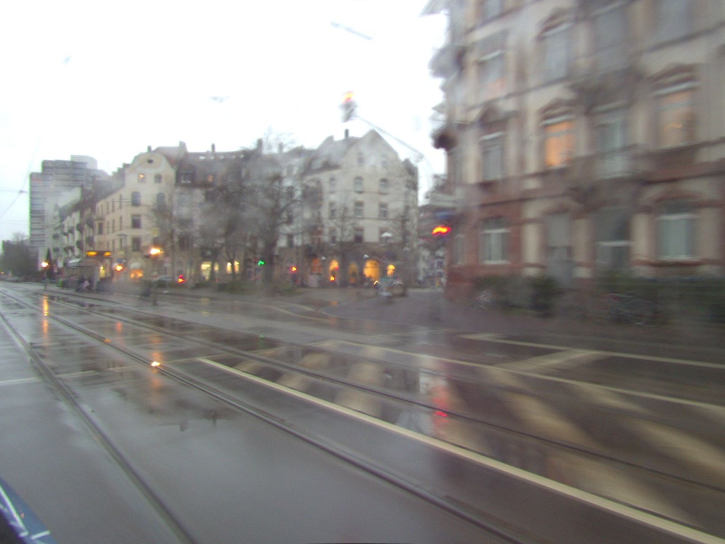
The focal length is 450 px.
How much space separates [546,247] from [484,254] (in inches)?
118

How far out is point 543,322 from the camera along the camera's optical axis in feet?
40.9

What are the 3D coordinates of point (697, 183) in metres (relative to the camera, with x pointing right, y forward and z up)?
(11.01, 14.86, 2.83)

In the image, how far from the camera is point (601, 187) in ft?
56.1

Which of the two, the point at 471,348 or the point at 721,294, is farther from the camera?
the point at 471,348

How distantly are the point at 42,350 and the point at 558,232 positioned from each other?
57.6 feet

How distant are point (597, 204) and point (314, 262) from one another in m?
51.8

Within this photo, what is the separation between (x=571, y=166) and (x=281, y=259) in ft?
176

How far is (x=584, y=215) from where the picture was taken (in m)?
17.6

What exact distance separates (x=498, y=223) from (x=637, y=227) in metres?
5.95

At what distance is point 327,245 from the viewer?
2427 inches

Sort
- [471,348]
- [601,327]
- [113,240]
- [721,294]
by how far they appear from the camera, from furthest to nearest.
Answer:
1. [113,240]
2. [471,348]
3. [601,327]
4. [721,294]

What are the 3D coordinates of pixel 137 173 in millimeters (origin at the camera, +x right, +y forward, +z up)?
(-34845, 69861, 14784)

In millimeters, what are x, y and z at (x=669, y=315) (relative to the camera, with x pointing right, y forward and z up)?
(7921, 11659, -1096)

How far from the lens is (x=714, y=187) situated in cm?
1454

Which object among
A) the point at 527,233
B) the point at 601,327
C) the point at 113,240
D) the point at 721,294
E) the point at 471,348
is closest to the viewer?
the point at 721,294

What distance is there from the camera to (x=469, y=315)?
15307 mm

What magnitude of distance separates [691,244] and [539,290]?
5408mm

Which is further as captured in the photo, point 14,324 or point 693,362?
point 14,324

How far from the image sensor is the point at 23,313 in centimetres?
1841

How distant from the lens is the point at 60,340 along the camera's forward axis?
10.3 meters

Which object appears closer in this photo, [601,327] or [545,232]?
[601,327]

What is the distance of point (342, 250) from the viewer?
53210mm
